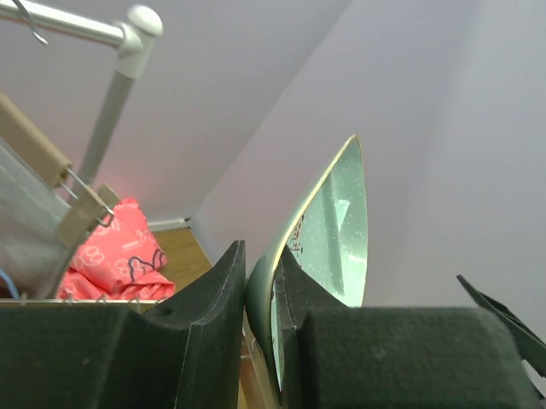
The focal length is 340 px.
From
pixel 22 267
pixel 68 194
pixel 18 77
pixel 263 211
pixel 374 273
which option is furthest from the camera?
pixel 263 211

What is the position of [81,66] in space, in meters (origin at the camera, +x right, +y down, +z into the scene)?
(-0.299, -0.219, 0.510)

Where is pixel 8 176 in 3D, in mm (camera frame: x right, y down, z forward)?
(-220, -26, 273)

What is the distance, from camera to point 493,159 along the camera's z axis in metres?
0.617

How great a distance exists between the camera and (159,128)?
705 mm

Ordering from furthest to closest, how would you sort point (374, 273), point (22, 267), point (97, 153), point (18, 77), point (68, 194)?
point (374, 273), point (18, 77), point (97, 153), point (22, 267), point (68, 194)

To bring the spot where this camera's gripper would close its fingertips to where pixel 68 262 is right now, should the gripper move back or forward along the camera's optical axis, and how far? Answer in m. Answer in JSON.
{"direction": "forward", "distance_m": 0.137}

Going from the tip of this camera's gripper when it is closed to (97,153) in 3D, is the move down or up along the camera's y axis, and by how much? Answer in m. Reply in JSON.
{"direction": "up", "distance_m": 0.083}

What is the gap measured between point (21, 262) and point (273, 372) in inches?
11.95

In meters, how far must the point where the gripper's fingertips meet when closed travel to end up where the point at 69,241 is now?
0.197

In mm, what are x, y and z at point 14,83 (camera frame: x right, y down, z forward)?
(-374, -179, 473)

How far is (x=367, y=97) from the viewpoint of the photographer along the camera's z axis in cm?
74.1

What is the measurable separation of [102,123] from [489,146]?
64.4 centimetres

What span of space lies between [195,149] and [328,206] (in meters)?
0.664

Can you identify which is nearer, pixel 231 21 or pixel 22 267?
pixel 22 267

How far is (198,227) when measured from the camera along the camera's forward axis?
108.0 cm

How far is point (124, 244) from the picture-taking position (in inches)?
28.98

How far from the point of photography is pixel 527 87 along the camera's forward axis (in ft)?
1.902

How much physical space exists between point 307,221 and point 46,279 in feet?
0.842

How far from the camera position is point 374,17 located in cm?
71.7

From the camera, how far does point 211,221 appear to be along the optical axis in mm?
1047

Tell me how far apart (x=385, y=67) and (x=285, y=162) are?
322 mm

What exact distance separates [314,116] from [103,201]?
0.637 metres

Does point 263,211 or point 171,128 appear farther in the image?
point 263,211

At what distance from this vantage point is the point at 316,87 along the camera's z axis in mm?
806

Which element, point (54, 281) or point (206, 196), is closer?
point (54, 281)

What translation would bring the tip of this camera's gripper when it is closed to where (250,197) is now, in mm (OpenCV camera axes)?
(-65, -51, 804)
